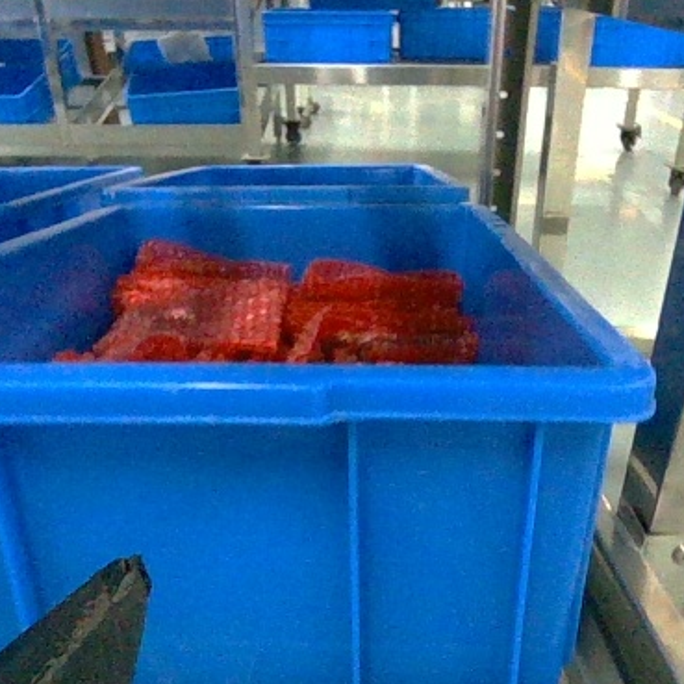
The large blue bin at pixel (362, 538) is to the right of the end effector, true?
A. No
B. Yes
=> A
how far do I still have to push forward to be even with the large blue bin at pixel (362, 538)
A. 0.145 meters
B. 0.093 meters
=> A
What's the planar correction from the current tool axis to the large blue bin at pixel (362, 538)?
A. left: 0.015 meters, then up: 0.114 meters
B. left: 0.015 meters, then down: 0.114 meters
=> B
